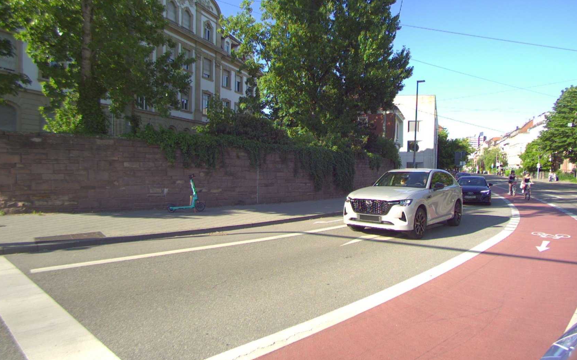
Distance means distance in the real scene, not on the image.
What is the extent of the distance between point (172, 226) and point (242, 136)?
603 centimetres

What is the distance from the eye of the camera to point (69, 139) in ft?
34.3

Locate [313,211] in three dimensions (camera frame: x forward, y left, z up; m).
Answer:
(12.53, -0.92, -1.10)

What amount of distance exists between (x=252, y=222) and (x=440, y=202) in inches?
204

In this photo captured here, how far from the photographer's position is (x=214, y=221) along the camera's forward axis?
9.85 meters

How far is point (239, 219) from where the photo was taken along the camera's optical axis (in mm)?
10348

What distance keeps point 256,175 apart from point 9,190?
7.95 m

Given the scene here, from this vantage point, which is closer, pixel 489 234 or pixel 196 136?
pixel 489 234

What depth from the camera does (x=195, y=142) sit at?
1233 cm

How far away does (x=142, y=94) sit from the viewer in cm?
1138

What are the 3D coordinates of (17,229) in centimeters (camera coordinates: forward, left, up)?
(785, 620, -109)

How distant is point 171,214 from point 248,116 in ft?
18.3

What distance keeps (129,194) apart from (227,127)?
4.69m

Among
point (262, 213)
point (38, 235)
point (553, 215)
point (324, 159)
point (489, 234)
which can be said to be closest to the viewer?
point (38, 235)

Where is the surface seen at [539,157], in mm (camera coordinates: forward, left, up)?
(78255, -57638, 5025)

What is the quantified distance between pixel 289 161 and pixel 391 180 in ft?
18.7

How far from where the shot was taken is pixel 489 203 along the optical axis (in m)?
16.9

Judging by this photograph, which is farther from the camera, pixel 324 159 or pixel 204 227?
pixel 324 159

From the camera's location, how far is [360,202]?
847cm

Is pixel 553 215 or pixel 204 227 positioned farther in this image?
pixel 553 215

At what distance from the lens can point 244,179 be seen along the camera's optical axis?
44.9ft

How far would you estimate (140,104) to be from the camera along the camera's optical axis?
12.3m

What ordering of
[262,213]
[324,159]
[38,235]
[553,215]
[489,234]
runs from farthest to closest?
[324,159] > [553,215] > [262,213] > [489,234] > [38,235]
